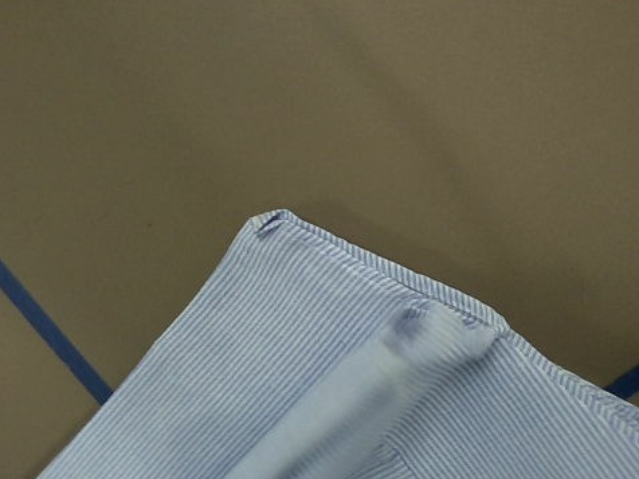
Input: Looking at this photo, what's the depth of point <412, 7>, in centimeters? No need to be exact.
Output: 26 cm
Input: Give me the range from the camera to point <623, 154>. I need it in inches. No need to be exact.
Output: 10 in
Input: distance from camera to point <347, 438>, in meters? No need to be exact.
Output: 0.27 m
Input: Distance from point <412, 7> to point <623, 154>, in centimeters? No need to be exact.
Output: 10 cm
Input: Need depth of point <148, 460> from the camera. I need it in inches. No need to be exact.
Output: 12 in
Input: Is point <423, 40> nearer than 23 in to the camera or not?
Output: yes
